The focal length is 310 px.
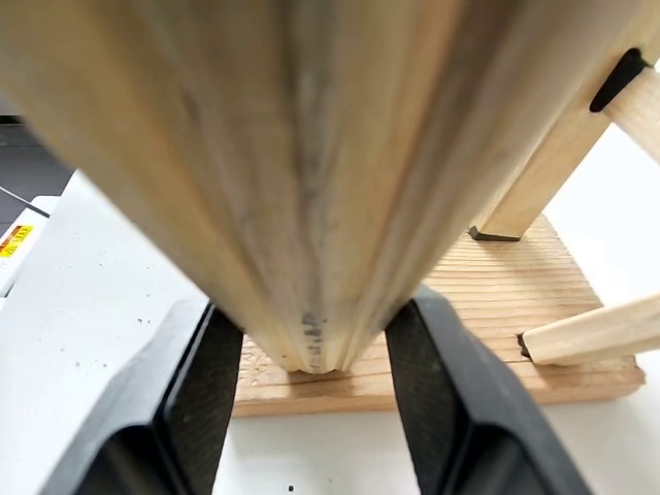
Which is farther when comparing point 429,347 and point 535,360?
point 535,360

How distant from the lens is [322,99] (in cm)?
3.4

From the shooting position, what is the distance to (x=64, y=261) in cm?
22.2

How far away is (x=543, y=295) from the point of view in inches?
7.87

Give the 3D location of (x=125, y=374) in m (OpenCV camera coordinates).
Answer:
(-0.037, 0.021, 0.059)

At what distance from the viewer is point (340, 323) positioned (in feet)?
0.243

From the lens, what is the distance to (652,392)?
0.189 meters

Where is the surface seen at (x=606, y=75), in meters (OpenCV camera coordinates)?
(0.133, -0.089, 0.145)

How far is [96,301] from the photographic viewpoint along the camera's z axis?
0.206 metres

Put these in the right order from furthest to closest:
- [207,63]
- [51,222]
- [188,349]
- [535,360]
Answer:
[51,222], [535,360], [188,349], [207,63]

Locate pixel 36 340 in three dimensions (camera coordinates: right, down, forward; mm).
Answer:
(-174, 46, 188)

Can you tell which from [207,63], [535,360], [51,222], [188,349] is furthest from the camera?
[51,222]

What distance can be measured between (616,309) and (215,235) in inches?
6.47

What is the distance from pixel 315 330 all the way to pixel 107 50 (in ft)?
0.203

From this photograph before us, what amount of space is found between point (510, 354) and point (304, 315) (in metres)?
0.153

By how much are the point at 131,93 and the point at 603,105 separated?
204 mm

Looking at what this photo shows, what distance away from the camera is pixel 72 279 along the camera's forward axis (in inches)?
8.43

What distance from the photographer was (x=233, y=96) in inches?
1.32

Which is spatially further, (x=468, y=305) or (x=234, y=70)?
(x=468, y=305)

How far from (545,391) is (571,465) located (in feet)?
0.477

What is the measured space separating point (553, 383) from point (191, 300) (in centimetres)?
18.4

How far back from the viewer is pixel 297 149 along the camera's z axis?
3.8 cm

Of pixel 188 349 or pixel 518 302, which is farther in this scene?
pixel 518 302
